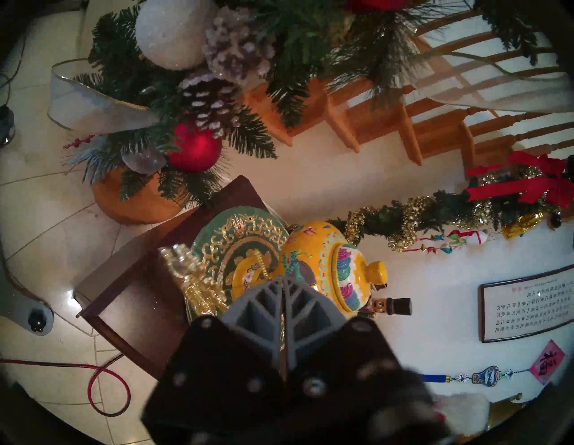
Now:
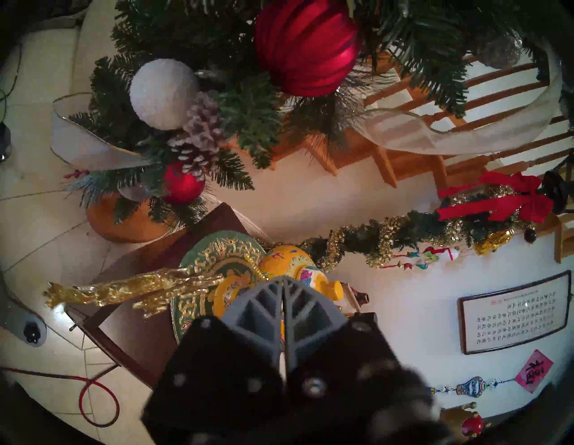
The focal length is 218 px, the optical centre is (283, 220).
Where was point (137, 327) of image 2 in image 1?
[143, 314]
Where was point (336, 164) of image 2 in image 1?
[358, 140]
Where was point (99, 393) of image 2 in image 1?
[109, 381]
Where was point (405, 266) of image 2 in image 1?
[429, 249]
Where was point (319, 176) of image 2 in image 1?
[340, 152]
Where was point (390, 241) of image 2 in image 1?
[415, 223]
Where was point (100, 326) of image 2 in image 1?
[100, 315]
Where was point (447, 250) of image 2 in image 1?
[475, 233]
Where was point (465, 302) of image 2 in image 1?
[486, 289]
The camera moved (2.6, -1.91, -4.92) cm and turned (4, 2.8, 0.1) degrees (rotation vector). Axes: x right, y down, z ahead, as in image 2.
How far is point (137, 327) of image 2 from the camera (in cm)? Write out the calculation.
Same point in image 1: (143, 314)
Lens distortion: too large to triangulate
Depth ≈ 26.3 cm
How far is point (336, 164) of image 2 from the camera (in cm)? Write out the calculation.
Same point in image 1: (358, 140)
Lens distortion: small
Corrected for the turn = (358, 140) rotated by (-4, -2.8, -0.1) degrees = (345, 158)
Shift in x = 345 − 336 = 9 px, too small to triangulate
Depth ≈ 87.8 cm
